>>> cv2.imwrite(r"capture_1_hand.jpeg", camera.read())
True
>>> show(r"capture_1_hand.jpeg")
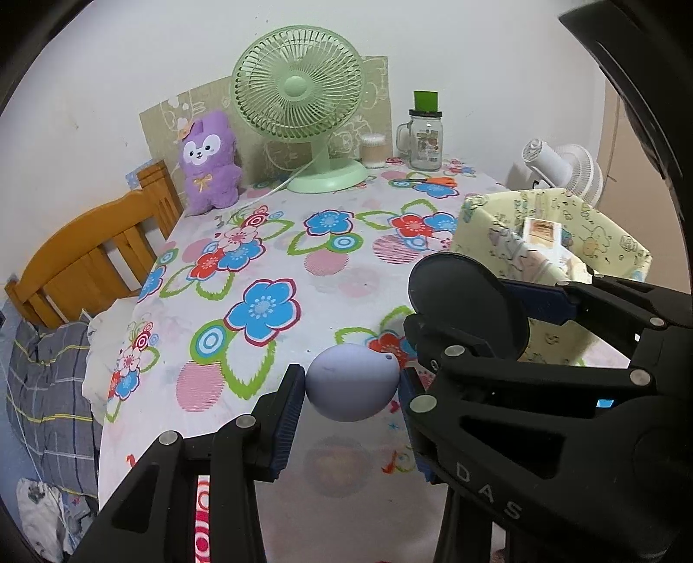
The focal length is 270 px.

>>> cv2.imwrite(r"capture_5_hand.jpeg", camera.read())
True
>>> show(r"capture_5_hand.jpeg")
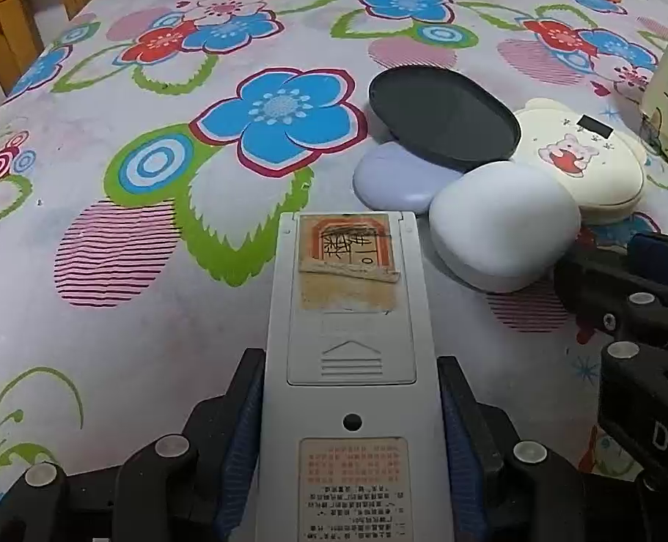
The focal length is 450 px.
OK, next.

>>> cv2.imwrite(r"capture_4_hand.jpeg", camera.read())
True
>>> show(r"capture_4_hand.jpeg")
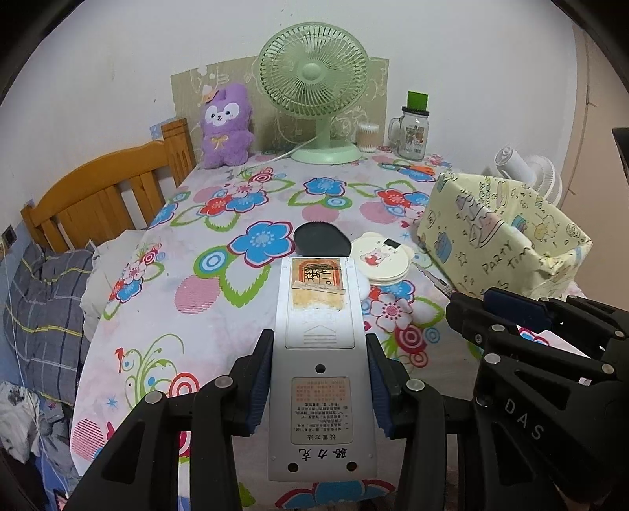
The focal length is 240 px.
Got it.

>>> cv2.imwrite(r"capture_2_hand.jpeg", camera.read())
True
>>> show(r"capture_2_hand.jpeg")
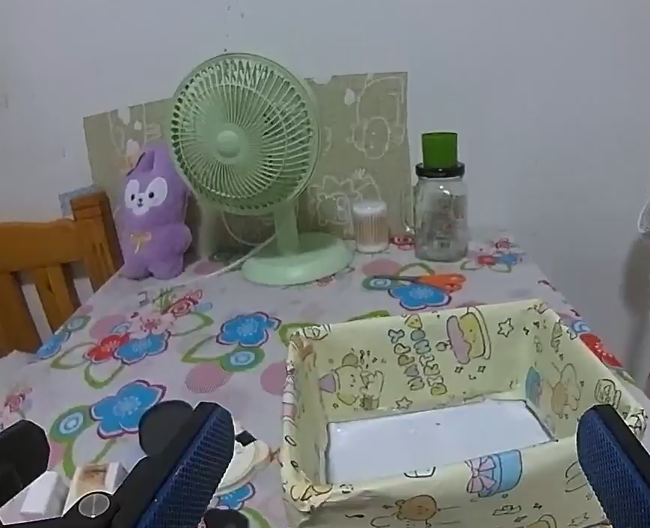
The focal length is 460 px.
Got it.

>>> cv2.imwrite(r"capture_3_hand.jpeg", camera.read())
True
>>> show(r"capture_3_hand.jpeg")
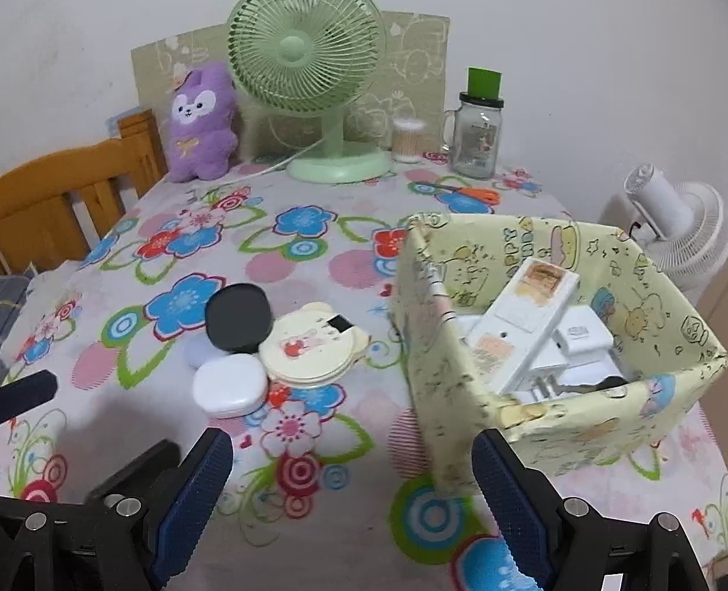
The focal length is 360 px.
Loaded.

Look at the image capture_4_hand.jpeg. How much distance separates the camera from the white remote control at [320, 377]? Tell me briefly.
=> The depth is 9.6 cm.
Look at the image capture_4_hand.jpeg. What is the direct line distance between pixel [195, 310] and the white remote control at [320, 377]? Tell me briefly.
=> Approximately 17.6 cm.
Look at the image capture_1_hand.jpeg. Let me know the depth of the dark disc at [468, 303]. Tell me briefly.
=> Approximately 12.4 cm.
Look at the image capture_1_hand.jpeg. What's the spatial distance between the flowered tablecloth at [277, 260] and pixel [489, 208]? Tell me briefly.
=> I'd say 25.3 cm.
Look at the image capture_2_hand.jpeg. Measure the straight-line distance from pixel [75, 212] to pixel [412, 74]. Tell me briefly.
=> Best guess: 65.2 cm.
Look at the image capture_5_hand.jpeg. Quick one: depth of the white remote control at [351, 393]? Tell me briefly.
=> 10.4 cm from the camera.
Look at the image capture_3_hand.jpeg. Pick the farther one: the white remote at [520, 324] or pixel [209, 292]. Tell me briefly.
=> Pixel [209, 292] is further.
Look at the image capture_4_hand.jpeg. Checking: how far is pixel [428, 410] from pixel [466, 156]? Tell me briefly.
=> That's roughly 91.8 cm.
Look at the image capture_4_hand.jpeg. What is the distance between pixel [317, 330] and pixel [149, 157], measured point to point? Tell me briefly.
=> Straight line: 71.5 cm.
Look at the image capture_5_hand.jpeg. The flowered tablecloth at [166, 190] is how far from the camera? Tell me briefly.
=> I'd say 18.2 cm.
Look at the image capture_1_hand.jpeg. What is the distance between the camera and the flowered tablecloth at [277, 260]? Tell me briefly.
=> Somewhere near 33.1 cm.
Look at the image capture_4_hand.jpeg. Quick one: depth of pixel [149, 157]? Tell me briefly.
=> Approximately 50.5 cm.
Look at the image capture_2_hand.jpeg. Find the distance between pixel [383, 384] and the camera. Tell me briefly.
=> Looks like 34.4 cm.
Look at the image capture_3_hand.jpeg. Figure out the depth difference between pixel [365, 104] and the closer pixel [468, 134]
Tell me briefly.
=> 9.1 cm, approximately.
